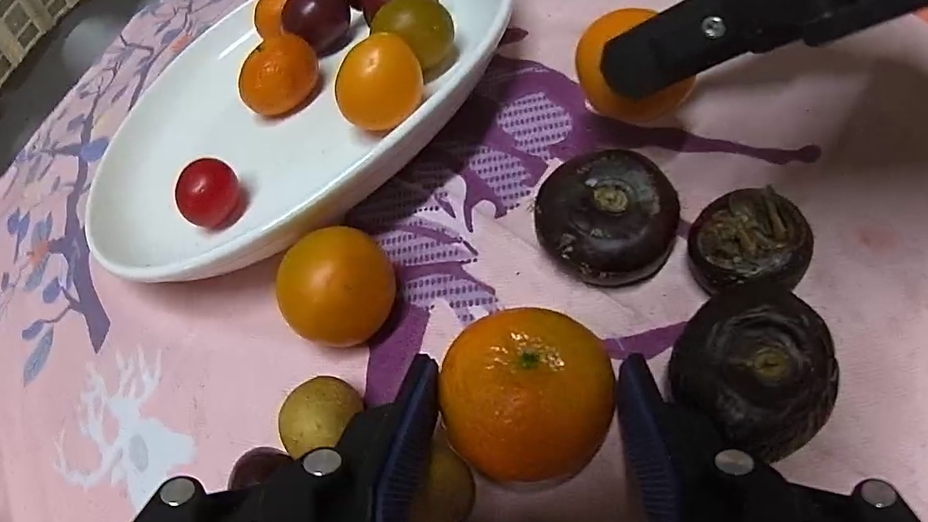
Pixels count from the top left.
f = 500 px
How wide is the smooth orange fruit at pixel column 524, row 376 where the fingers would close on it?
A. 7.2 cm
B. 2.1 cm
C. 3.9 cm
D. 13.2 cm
C. 3.9 cm

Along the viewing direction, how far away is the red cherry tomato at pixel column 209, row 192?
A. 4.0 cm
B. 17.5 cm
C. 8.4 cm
B. 17.5 cm

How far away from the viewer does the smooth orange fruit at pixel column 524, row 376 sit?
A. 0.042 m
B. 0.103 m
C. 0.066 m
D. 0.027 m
B. 0.103 m

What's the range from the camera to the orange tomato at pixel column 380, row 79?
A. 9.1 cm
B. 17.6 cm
B. 17.6 cm

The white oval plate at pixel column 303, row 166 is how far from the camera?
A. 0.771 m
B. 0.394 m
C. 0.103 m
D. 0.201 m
D. 0.201 m

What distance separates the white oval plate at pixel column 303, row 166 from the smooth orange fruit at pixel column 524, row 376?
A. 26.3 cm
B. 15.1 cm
B. 15.1 cm

